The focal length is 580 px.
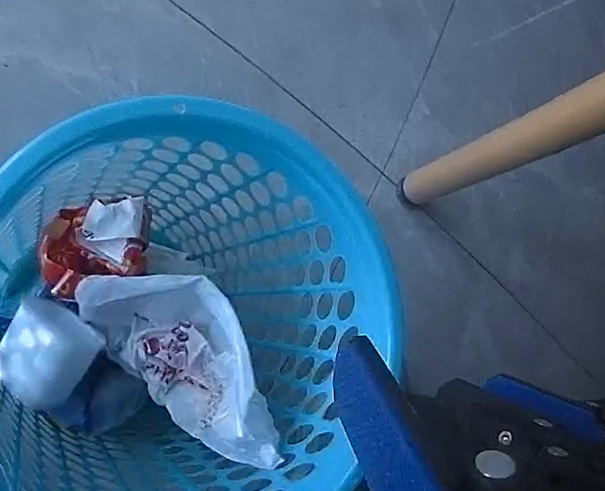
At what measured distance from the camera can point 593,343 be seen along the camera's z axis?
0.898m

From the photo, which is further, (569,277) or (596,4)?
(596,4)

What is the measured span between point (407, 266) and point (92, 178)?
0.432 metres

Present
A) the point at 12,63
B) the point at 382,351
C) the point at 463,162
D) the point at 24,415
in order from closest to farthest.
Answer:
the point at 382,351 < the point at 24,415 < the point at 12,63 < the point at 463,162

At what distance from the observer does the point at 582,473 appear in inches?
5.07

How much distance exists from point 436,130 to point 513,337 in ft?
1.010

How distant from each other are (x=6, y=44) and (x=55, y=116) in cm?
8.7

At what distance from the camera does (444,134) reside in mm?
735

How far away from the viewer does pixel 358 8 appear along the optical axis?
0.683m

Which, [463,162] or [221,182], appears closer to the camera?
[221,182]

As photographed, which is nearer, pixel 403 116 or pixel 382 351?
pixel 382 351

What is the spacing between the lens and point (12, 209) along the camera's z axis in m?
0.255

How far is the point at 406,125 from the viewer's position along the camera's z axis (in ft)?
2.303

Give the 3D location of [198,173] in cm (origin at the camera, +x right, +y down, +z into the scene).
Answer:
(-6.7, -4.7, 36.7)

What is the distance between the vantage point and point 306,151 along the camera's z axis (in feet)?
1.059

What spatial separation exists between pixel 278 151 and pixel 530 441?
0.706 ft

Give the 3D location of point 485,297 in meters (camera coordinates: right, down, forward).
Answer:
(0.250, 0.071, 0.753)

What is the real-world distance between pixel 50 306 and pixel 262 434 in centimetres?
16.9

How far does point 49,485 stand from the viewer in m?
0.311

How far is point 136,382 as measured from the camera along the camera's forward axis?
0.422 m

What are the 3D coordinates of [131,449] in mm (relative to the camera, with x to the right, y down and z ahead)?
(-132, 168, 435)

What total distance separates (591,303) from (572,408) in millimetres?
789

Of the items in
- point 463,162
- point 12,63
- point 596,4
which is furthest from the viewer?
point 596,4
